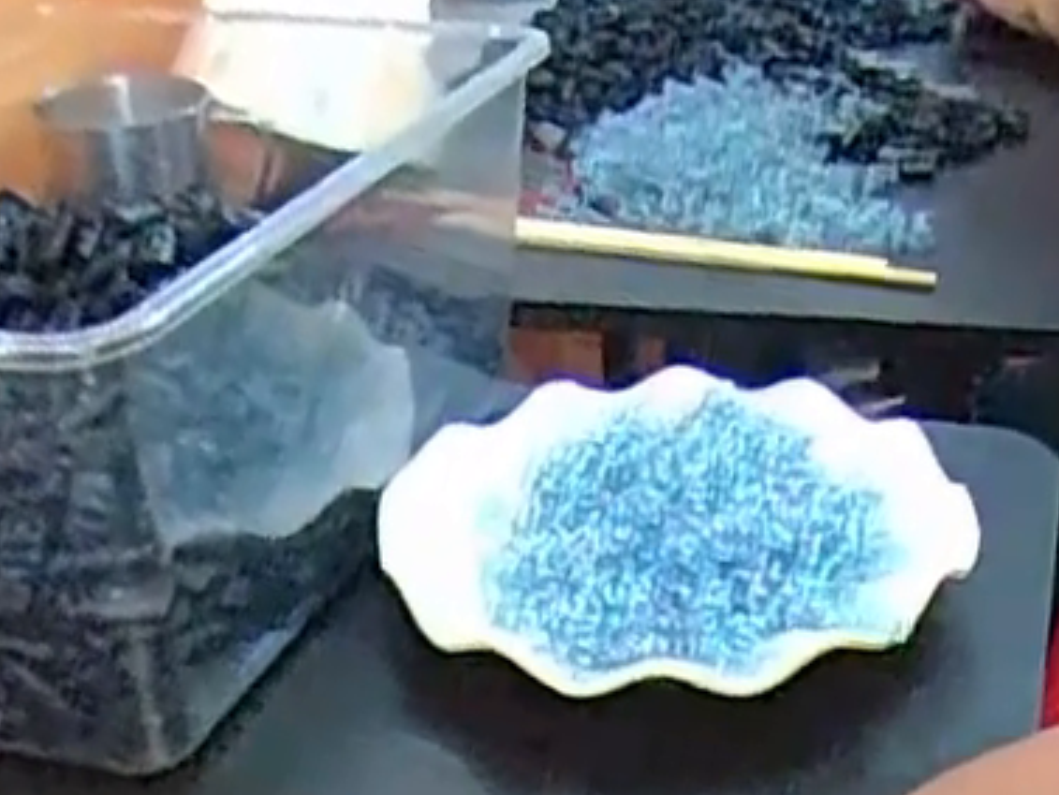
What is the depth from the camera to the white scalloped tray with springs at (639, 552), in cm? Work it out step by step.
Opposite edges: (375, 533), (978, 533)
True size across the line of sight: about 19.5 cm
Size in the image = 978 - 375 = 603 px
Focal length: about 1660 px
Distance from the camera = focal length * true size / size in the image = 1660 * 19.5 / 603 = 53.7 cm
